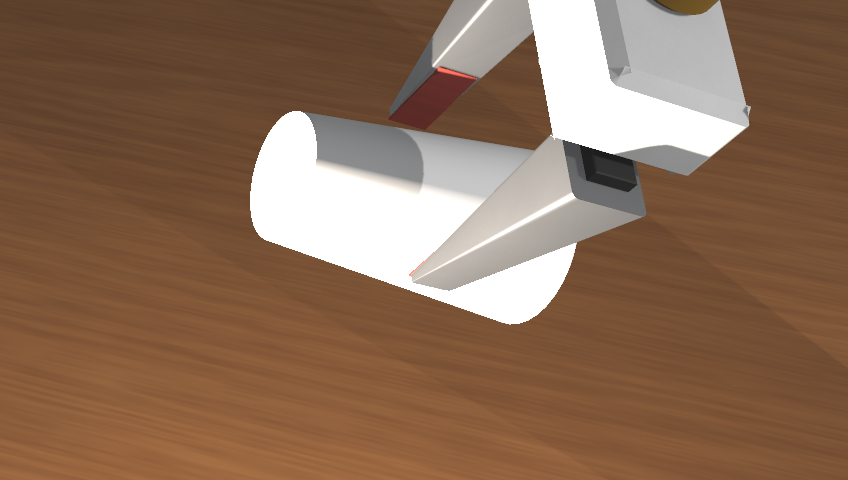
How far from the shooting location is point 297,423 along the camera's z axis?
118.1 centimetres

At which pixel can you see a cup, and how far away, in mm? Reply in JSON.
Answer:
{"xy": [392, 205], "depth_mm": 717}

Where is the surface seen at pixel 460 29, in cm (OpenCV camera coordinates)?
(1.4, -8.0, 72.4)

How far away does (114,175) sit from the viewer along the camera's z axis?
4.508ft

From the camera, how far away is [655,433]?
45.97 inches

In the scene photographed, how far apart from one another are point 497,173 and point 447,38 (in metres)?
0.056

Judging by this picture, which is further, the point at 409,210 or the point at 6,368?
the point at 6,368

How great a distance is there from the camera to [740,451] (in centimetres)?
115.5

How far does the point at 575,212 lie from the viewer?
64.7cm

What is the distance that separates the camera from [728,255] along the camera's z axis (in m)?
1.292

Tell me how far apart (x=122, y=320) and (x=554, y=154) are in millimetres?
659

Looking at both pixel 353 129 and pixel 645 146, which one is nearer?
pixel 645 146

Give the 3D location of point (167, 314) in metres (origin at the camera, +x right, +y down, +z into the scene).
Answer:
(-0.169, 0.049, 1.260)

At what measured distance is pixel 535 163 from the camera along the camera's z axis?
65.9 cm

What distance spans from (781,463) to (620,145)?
557mm

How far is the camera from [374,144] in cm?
72.1

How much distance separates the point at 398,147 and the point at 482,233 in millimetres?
62

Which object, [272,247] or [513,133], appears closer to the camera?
[272,247]
